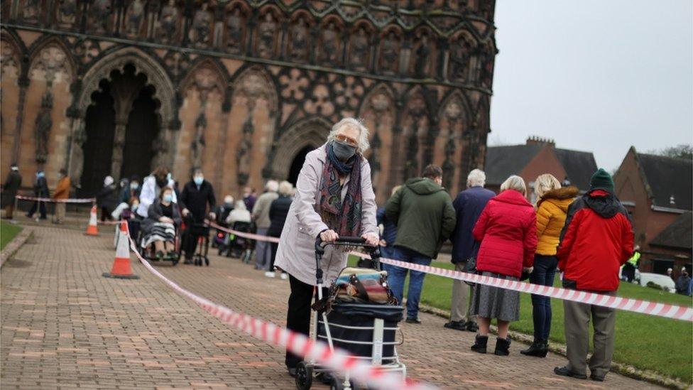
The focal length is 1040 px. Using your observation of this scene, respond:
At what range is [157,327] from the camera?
36.2 ft

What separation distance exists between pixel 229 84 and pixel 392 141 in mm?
6915

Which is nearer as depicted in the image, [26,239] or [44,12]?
[26,239]

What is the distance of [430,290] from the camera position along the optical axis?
64.3 feet

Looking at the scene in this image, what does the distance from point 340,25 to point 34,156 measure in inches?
493

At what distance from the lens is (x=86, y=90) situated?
37812 millimetres

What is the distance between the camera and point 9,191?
32125mm

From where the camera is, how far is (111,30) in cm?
3812

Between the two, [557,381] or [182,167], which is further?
[182,167]

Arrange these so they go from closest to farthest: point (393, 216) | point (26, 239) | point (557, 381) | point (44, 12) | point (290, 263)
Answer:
point (290, 263), point (557, 381), point (393, 216), point (26, 239), point (44, 12)

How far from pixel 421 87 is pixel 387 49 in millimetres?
2014

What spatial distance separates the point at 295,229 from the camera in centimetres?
834

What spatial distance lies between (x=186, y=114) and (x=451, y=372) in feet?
101

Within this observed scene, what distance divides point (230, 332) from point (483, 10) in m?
32.3

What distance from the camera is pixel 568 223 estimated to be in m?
10.8

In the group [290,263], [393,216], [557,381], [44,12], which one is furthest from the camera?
[44,12]

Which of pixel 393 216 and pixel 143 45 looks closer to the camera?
pixel 393 216

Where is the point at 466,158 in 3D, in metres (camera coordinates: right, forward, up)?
(4.76, 41.28, 1.47)

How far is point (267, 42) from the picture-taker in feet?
130

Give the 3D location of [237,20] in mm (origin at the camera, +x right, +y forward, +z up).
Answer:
(-4139, 39375, 6634)

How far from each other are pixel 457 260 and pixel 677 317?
7001mm

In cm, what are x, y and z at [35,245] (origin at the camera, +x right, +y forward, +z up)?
(-683, 2273, -111)

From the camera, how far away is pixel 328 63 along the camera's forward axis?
40438 mm
